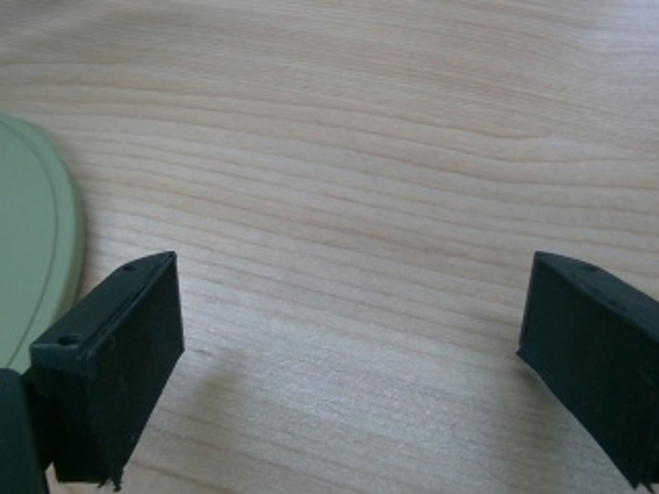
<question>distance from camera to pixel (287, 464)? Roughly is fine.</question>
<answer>Estimated at 10 cm.</answer>
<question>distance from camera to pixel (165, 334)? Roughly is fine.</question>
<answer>Estimated at 8 cm.</answer>
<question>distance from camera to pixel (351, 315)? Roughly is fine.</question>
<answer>Estimated at 11 cm.</answer>
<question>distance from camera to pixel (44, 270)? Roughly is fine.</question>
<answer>Estimated at 12 cm.</answer>
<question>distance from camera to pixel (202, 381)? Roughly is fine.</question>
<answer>Estimated at 11 cm.</answer>
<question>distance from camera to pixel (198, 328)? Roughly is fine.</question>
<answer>Estimated at 11 cm.</answer>
